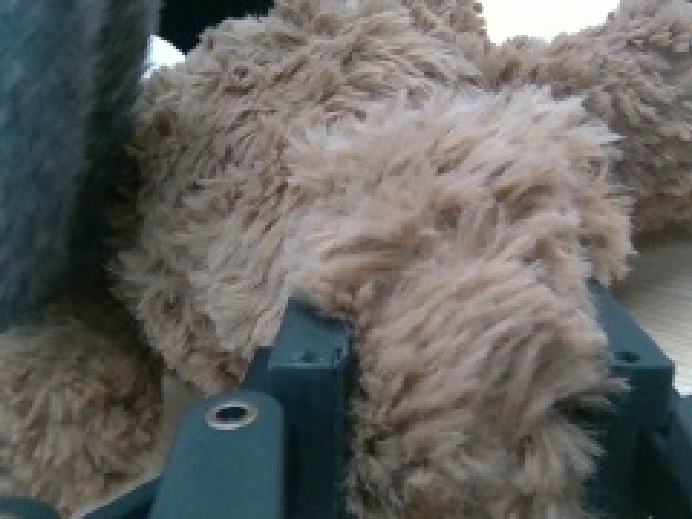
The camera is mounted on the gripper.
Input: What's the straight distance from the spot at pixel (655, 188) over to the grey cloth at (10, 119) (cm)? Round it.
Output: ~17 centimeters
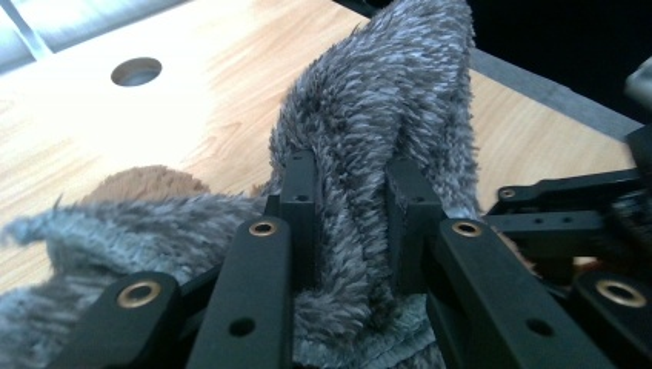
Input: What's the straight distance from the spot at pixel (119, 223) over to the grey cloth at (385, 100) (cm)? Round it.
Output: ~9 centimeters
